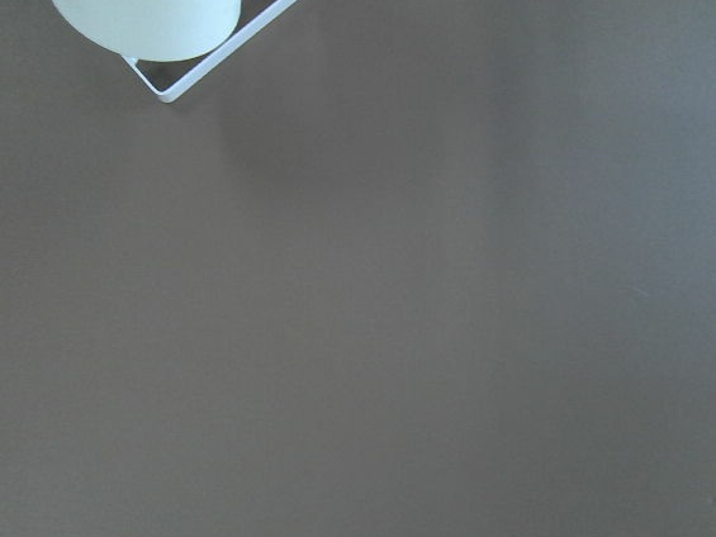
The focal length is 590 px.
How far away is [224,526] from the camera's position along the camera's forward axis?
33.7cm

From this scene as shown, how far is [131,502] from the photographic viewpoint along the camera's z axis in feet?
1.106

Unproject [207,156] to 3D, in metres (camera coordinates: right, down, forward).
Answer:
(-0.088, -0.065, 0.346)

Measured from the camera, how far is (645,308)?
1.129ft

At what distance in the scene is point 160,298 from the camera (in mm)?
342

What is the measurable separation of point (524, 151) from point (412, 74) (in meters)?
0.080

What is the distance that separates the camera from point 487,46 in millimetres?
350

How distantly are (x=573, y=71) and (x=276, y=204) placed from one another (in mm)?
192

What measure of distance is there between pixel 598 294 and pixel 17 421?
345 millimetres

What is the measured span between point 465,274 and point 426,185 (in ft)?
0.186

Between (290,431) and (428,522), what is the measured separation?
0.315 feet

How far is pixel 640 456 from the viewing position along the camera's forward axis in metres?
0.340

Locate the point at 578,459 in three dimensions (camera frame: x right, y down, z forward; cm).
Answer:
(12.9, 11.1, 34.0)

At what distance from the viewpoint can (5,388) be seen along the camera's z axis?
33.9cm

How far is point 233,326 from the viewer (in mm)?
342

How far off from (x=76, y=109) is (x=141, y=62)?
4.6 centimetres

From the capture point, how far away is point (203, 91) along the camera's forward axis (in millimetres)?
347

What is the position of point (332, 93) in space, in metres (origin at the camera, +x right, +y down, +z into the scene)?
(-0.015, -0.103, 0.348)
